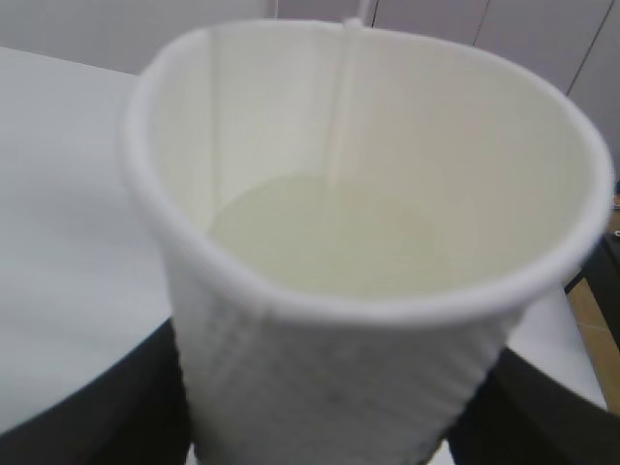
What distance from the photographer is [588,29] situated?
1.32m

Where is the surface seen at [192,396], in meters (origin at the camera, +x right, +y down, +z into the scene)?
(-0.025, 0.039, 0.103)

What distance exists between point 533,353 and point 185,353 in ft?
0.80

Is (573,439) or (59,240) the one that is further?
(59,240)

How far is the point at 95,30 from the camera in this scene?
1.705 feet

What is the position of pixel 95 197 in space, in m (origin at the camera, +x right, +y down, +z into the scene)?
(-0.145, -0.013, 0.325)

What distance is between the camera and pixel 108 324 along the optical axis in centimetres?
24.8

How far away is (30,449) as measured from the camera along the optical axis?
6.3 cm

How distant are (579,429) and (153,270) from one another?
0.820 feet

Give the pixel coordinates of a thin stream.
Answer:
[339, 108]

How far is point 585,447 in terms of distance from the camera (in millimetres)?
64

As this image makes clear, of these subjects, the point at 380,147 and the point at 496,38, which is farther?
the point at 496,38

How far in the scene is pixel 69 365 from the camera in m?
0.23

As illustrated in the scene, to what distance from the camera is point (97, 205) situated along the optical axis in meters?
0.32

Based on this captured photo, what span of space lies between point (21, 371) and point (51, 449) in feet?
0.62

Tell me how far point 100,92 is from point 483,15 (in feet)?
3.95

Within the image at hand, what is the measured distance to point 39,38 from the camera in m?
0.53

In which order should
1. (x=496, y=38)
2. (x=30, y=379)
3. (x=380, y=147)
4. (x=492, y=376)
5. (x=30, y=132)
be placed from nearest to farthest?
(x=492, y=376), (x=380, y=147), (x=30, y=379), (x=30, y=132), (x=496, y=38)
